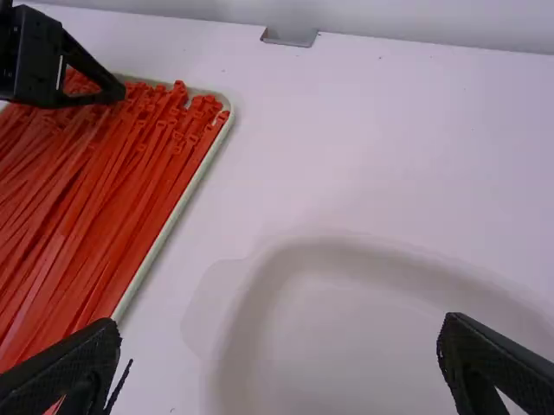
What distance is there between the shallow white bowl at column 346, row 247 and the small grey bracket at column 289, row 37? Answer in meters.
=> 0.295 m.
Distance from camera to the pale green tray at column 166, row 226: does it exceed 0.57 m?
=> No.
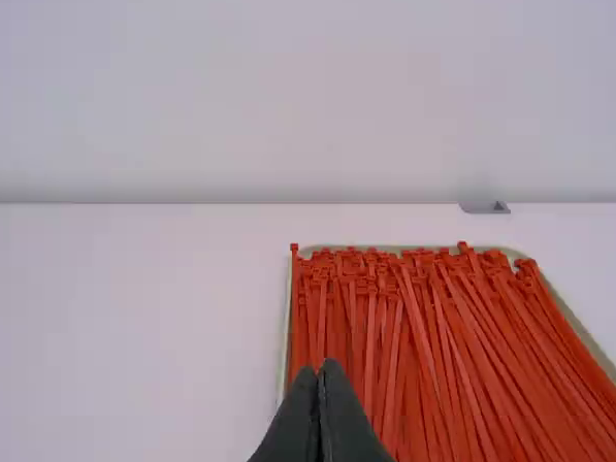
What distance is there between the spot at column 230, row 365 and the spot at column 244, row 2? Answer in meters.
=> 0.396 m.
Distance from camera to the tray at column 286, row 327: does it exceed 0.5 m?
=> No.
